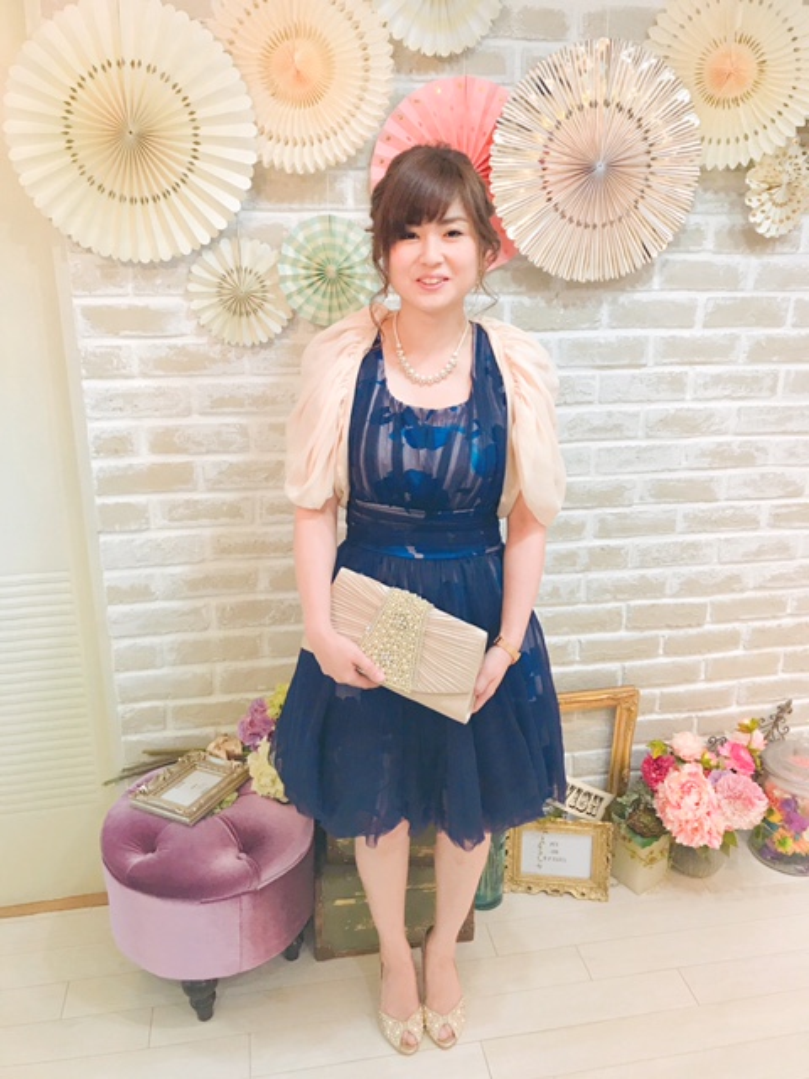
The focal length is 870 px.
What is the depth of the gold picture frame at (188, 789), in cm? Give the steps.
Opposite edges: (130, 803), (246, 768)
Actual span ≈ 25.3 cm
Apparent span = sqrt((246 - 130)^2 + (803 - 768)^2) = 121 px
Distance = focal length * actual span / apparent span = 870 * 25.3 / 121 = 181.9 cm
